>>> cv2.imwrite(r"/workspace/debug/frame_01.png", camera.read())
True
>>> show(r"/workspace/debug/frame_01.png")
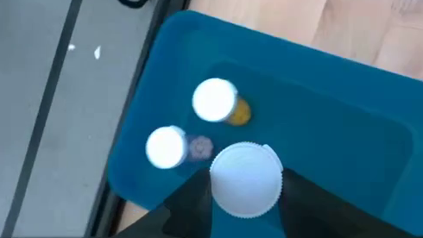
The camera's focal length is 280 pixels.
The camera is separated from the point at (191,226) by 0.06m.
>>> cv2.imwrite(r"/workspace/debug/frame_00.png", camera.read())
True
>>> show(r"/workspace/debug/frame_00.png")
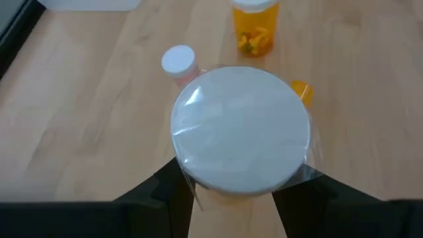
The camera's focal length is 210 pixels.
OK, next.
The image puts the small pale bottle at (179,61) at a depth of 0.16m.
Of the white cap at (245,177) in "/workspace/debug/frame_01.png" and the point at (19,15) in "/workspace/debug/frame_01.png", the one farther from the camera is the point at (19,15) in "/workspace/debug/frame_01.png".
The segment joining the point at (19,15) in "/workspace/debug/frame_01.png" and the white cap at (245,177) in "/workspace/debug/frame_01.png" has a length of 1.88m.
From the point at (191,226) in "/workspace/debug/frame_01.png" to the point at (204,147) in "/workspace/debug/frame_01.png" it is 0.16m.
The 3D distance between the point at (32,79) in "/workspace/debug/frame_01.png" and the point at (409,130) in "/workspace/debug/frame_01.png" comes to 1.69m.
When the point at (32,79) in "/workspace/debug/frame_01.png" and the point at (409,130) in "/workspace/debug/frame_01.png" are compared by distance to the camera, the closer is the point at (409,130) in "/workspace/debug/frame_01.png".
